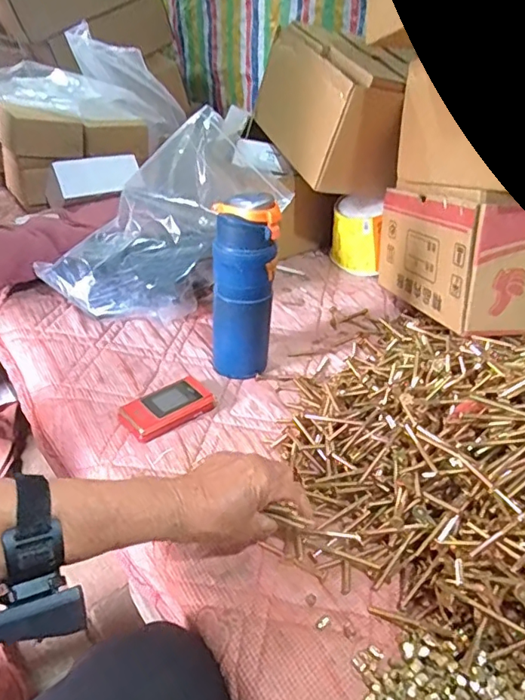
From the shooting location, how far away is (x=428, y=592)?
440 millimetres

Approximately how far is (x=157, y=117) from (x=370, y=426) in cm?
101.3

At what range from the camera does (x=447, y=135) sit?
2.311 feet

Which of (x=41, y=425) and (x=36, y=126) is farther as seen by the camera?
(x=36, y=126)

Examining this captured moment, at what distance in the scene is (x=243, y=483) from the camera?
431 millimetres

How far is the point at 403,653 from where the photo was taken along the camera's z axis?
1.306 ft

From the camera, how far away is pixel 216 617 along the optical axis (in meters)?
0.42

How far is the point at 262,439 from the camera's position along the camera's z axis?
1.915 ft

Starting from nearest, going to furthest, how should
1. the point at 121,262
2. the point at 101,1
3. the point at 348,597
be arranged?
the point at 348,597 → the point at 121,262 → the point at 101,1

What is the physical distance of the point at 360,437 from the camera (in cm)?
54.7

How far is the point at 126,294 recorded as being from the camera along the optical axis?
2.453 feet

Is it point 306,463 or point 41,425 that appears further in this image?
point 41,425

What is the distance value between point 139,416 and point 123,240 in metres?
0.32

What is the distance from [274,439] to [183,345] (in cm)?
22.3

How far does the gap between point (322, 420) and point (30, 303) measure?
0.50 meters

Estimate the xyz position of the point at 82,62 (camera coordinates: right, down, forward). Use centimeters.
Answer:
(-40.8, -65.3, 118.4)

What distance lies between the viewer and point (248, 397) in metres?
0.65

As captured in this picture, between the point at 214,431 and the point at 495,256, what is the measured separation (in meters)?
0.40

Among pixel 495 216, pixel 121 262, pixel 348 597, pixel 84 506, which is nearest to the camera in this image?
pixel 84 506

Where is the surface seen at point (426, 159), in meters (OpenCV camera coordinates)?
(0.238, -0.276, 0.756)

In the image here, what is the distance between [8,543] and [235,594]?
19.1 cm

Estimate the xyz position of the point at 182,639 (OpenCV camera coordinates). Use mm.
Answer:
(-62, 227, 409)

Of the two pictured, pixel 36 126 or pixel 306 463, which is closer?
pixel 306 463
